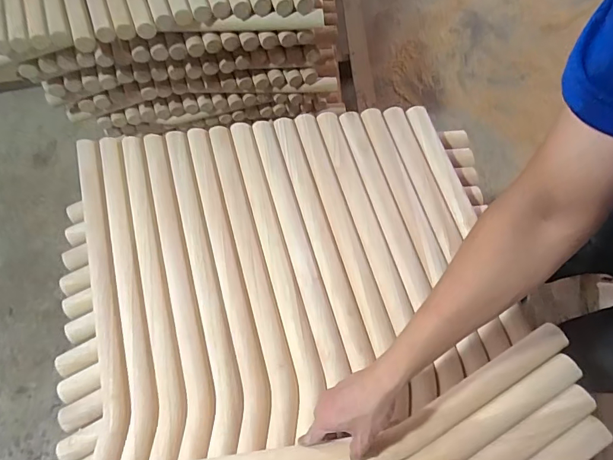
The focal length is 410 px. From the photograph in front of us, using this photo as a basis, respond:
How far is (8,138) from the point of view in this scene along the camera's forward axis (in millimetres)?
1910

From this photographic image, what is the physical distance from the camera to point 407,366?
1.392 feet

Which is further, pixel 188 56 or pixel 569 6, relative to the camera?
pixel 569 6

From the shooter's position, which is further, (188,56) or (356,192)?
(188,56)

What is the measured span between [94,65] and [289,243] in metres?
0.75

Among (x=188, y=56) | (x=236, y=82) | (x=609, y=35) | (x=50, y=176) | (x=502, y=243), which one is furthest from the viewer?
(x=50, y=176)

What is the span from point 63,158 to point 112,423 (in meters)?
1.74

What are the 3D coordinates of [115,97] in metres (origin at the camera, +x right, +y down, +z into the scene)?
(-0.526, -0.367, 1.192)

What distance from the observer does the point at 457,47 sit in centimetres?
161.5

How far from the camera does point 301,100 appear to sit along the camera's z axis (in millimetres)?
1231

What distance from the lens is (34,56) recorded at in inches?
39.31

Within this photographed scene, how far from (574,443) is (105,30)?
112.6 centimetres

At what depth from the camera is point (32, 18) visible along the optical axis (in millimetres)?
1017

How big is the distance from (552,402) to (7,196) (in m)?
1.88

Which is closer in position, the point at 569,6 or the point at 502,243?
the point at 502,243

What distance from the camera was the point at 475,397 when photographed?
0.52m

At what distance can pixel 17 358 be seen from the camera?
1.47 metres

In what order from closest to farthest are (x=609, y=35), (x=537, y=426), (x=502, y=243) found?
(x=609, y=35) → (x=502, y=243) → (x=537, y=426)

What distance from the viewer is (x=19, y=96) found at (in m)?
1.94

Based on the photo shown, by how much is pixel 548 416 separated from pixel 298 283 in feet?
1.29

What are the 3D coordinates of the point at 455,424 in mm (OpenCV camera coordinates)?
(198, 258, 516)

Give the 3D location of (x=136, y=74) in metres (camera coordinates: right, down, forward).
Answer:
(-0.434, -0.399, 1.105)

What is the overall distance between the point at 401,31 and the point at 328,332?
1.46 meters
